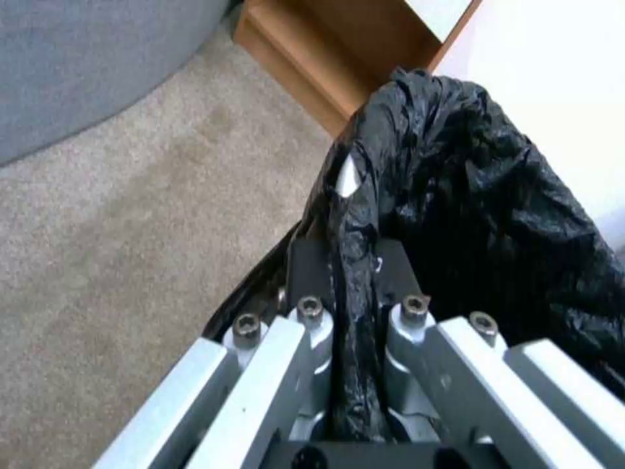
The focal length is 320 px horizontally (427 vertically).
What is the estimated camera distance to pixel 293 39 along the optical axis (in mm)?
778

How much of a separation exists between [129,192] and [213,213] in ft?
0.38

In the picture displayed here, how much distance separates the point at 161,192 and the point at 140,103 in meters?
0.14

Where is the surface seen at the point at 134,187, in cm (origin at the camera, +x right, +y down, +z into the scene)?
(-24.6, -4.7, 43.5)

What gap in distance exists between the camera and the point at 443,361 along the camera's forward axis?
7.5 centimetres

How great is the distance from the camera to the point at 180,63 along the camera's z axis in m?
0.58

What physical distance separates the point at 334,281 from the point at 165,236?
0.38 m

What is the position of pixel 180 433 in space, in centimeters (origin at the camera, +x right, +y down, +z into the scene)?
(-2.6, 2.9, 6.1)

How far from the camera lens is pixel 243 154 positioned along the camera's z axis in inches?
23.25

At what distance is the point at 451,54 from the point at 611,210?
63.4 cm

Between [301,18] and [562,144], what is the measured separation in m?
0.83

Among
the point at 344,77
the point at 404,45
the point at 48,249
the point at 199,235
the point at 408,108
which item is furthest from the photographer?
the point at 404,45

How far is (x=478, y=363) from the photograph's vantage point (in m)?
0.07

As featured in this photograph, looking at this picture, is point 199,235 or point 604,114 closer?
point 199,235

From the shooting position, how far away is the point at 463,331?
0.247 ft

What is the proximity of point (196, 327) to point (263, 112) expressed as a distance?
410mm

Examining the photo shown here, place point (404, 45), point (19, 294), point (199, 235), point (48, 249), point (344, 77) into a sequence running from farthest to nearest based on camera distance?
point (404, 45) → point (344, 77) → point (199, 235) → point (48, 249) → point (19, 294)

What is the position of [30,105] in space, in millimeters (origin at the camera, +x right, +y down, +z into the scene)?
(-301, -101, 336)

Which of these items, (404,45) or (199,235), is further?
(404,45)

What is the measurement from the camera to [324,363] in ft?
0.29

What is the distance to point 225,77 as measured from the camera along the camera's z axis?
2.201ft

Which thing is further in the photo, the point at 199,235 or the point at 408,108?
the point at 199,235

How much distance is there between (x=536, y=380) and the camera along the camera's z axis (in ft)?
0.23
